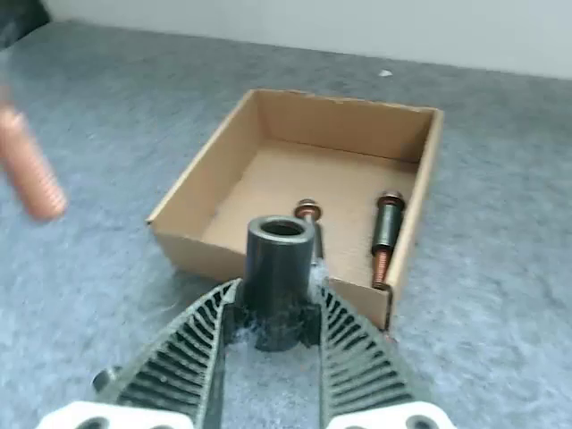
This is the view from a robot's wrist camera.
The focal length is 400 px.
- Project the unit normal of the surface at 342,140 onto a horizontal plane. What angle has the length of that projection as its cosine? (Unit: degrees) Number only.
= 3
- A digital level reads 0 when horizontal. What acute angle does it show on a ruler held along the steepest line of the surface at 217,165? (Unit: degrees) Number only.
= 89
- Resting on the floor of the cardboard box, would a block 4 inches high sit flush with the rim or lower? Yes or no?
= No.
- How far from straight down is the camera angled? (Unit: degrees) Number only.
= 42
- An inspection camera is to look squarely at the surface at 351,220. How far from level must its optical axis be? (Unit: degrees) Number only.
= 89
